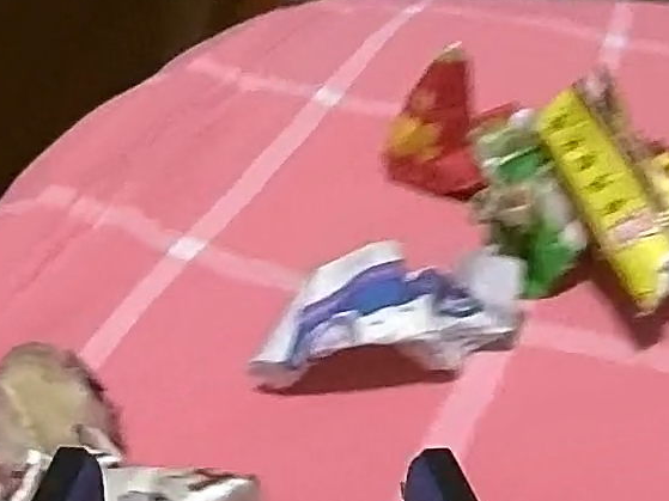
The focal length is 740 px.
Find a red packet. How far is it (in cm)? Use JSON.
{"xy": [432, 129], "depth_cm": 23.0}
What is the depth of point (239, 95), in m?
0.31
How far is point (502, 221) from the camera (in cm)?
19.0
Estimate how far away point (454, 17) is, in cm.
34.3
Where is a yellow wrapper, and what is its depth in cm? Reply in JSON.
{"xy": [600, 183], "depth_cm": 17.6}
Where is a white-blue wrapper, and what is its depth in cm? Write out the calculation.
Location: (378, 315)
Edge pixels: (279, 320), (520, 296)
Apparent size = sqrt((520 - 279)^2 + (320 - 296)^2) = 242 px
True size: about 6.0 cm
Depth = focal length * true size / apparent size = 740 * 6.0 / 242 = 18.3 cm
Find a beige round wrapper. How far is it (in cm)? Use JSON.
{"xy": [37, 416], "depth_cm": 18.0}
